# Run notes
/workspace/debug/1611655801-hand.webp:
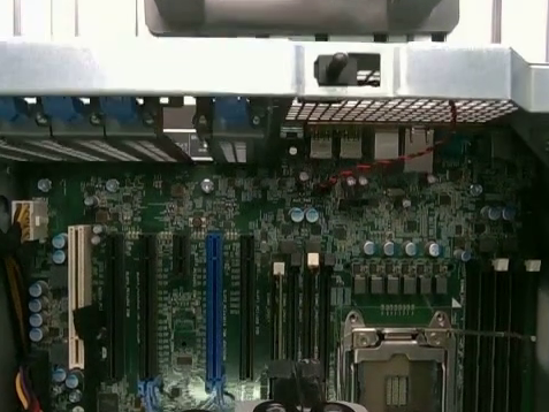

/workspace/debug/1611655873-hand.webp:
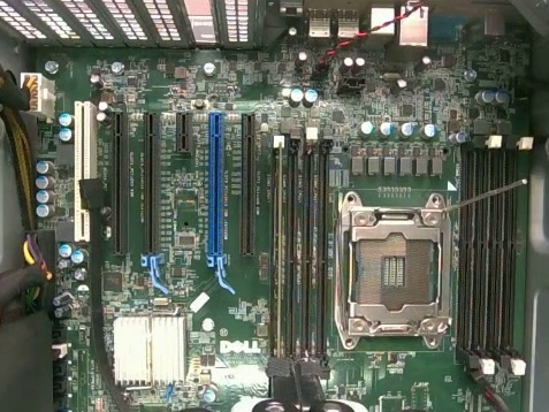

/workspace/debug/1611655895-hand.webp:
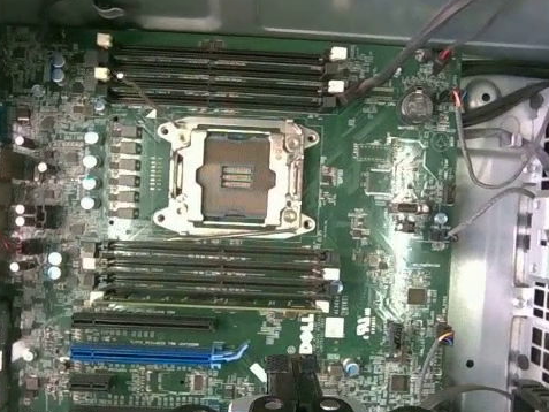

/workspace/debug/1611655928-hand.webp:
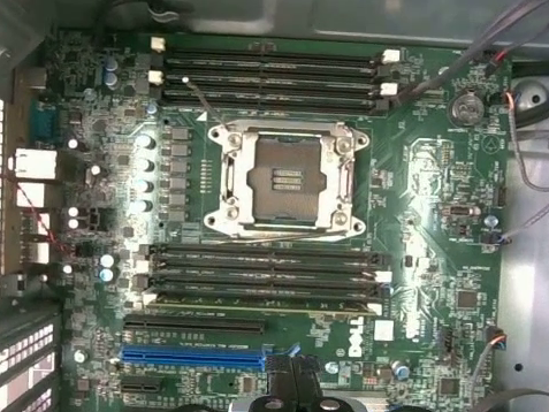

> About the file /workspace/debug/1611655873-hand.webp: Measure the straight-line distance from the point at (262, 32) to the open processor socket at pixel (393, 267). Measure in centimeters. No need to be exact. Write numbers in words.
Seventeen centimetres.
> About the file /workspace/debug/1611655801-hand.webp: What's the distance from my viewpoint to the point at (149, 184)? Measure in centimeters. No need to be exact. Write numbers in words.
Twenty-eight centimetres.
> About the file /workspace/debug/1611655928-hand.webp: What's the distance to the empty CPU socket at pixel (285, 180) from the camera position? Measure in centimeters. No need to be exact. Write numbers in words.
Twenty-nine centimetres.
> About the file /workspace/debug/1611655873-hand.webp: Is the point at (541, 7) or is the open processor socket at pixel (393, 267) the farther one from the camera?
The open processor socket at pixel (393, 267).
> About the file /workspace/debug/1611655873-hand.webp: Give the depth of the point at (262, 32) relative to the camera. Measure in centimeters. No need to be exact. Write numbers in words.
Twenty-seven centimetres.
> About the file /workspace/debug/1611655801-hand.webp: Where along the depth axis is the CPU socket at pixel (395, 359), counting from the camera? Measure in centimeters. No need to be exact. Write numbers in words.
Twenty-eight centimetres.
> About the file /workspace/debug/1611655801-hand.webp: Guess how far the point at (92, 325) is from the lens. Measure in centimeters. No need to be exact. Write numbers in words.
Twenty-six centimetres.
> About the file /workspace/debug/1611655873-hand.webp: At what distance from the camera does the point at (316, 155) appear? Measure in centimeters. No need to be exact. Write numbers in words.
Twenty-nine centimetres.
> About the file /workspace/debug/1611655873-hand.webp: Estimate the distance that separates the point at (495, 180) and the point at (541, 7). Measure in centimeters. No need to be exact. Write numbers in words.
Eleven centimetres.
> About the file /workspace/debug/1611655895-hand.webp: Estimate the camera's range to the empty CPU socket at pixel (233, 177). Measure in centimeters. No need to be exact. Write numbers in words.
Twenty-nine centimetres.
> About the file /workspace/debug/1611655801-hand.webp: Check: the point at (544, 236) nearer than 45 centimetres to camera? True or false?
True.
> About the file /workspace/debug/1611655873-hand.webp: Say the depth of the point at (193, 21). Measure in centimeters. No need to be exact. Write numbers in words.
Twenty-five centimetres.
